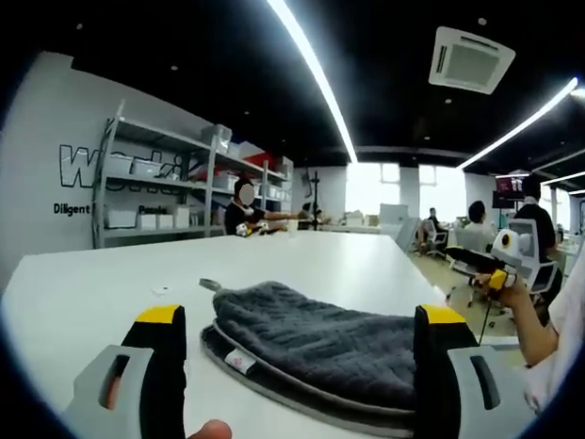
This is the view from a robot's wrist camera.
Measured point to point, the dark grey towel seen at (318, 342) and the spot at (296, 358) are 1.4 inches apart.
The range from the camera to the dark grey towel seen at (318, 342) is 7.6 inches.
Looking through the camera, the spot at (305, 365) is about 6.1 inches away.
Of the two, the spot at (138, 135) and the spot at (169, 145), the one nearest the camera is the spot at (138, 135).
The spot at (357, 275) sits 22.1 inches from the camera.
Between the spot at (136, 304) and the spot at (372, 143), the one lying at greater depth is the spot at (372, 143).
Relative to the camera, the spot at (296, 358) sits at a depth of 6.6 inches.
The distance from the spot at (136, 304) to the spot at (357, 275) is 22.5 inches.
